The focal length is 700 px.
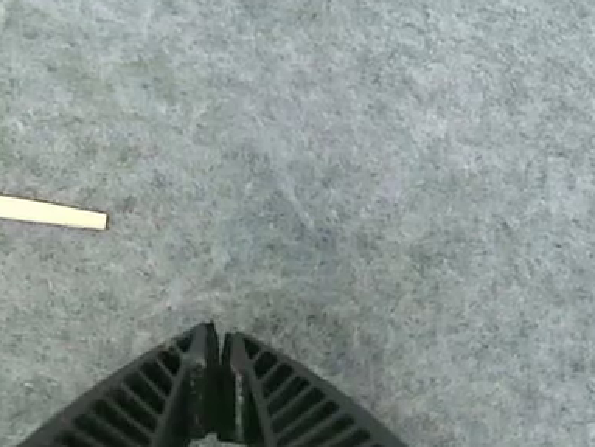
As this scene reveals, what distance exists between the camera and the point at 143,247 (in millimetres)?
185

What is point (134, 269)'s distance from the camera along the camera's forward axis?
182 mm

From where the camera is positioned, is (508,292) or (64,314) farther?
(508,292)

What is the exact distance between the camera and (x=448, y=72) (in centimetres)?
25.3

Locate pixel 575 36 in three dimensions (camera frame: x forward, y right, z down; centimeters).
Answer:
(28.5, 11.2, -7.5)

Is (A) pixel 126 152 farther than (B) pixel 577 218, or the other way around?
(B) pixel 577 218

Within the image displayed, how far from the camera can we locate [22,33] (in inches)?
7.70

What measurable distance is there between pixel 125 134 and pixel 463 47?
0.134 m

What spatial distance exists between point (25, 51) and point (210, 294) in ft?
0.283

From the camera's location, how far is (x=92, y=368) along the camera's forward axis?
171 millimetres

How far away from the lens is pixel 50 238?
0.178m

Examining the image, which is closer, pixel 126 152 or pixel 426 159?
pixel 126 152

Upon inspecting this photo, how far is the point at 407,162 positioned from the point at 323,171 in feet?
0.106

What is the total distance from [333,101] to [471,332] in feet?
0.278

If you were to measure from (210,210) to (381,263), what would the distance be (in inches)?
2.15

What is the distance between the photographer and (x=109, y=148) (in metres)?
0.192

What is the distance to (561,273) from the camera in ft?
0.777

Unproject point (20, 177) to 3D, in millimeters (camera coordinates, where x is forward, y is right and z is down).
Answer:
(181, -72, -12)

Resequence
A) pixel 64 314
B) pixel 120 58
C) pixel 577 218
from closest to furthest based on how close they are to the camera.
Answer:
1. pixel 64 314
2. pixel 120 58
3. pixel 577 218

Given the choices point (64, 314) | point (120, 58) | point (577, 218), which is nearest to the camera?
point (64, 314)

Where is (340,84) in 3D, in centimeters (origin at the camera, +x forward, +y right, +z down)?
(23.2, 1.4, -4.6)

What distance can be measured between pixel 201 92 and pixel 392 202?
6.9 centimetres

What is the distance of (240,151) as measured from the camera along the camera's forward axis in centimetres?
20.7
